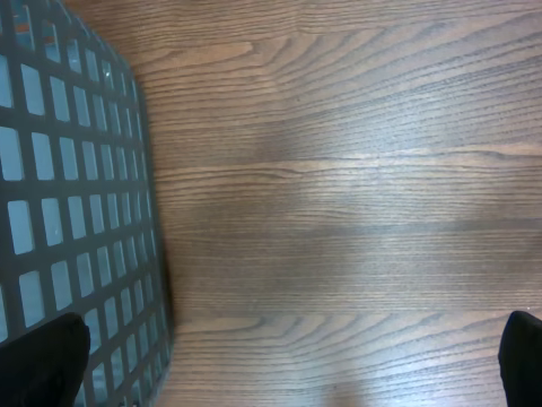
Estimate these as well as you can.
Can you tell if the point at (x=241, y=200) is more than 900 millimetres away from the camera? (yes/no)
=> no
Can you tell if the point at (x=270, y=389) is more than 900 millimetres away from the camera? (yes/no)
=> no
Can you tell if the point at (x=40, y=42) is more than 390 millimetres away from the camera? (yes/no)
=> no
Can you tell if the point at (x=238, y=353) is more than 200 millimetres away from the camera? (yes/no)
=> yes
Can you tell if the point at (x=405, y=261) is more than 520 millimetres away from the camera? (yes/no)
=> no
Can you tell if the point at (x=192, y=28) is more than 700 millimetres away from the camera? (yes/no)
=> no
